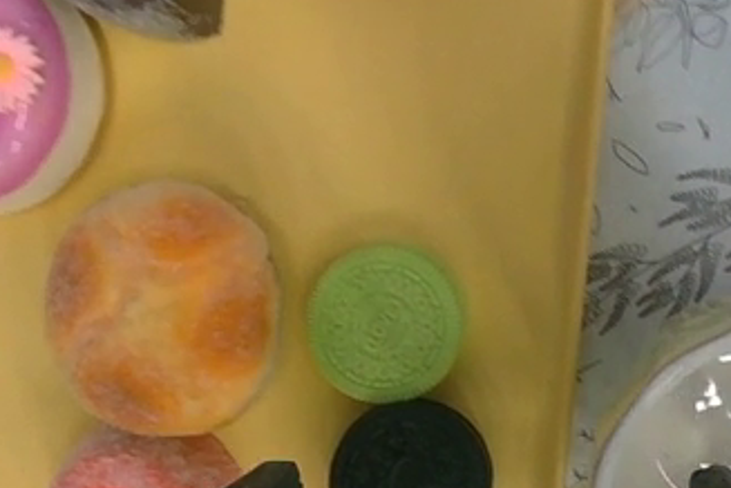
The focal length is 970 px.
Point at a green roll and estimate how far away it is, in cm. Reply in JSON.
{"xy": [387, 305], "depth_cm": 26.6}
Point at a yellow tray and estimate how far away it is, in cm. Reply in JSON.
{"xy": [387, 104], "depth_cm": 26.8}
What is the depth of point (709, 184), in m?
0.27
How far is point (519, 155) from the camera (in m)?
0.27
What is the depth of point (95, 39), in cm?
27.2
